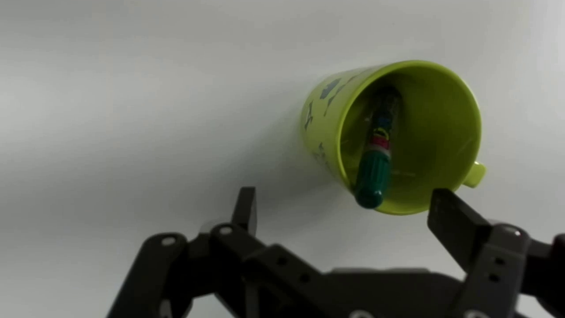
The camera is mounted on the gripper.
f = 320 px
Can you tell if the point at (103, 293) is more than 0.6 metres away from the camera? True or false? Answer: False.
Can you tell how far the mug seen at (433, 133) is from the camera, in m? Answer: 0.221 metres.
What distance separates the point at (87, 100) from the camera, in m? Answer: 0.236 metres.
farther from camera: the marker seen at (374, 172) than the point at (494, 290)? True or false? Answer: True.
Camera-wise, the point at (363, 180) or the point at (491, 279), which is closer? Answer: The point at (491, 279).
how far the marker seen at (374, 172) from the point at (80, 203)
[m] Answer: 0.222 metres.
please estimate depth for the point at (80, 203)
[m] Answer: 0.251 metres.
